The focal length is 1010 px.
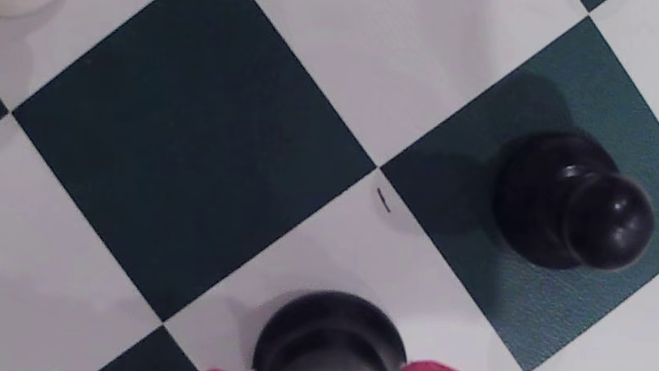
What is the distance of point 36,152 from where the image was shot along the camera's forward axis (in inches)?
5.28

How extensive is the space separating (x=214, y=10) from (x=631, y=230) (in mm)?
62

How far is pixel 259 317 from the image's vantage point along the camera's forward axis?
0.137m

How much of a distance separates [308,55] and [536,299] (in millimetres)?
46

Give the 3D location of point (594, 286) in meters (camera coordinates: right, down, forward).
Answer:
(0.038, 0.014, 0.137)

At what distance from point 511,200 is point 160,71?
5.0 centimetres

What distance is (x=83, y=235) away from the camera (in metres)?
0.135

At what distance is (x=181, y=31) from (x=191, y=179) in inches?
0.79

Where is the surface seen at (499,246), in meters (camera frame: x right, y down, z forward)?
(0.023, 0.008, 0.137)

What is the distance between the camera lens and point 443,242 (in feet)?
0.447

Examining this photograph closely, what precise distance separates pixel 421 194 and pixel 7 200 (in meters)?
0.057

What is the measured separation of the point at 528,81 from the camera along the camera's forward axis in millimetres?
135

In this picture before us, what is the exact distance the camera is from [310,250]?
0.136 meters

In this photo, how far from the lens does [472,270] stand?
0.137 meters

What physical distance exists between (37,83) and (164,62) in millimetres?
18

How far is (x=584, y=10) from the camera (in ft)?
0.439

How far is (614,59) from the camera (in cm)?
13.5

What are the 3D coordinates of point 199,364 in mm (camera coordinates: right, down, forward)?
(-18, 25, 137)
